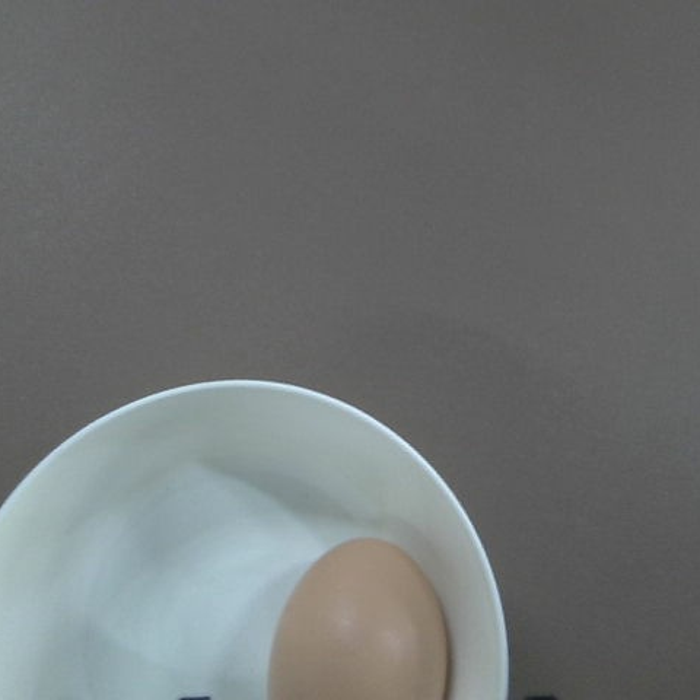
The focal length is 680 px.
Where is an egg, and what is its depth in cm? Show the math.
Pixel: (362, 633)
Edges: (280, 619), (444, 619)
Span in pixels = 444 - 280 = 164 px
Real span ~ 3.8 cm
Distance = focal length * real span / span in pixels = 680 * 3.8 / 164 = 15.8 cm
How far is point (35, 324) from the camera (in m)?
0.207
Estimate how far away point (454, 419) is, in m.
0.206
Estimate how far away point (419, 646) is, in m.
0.152
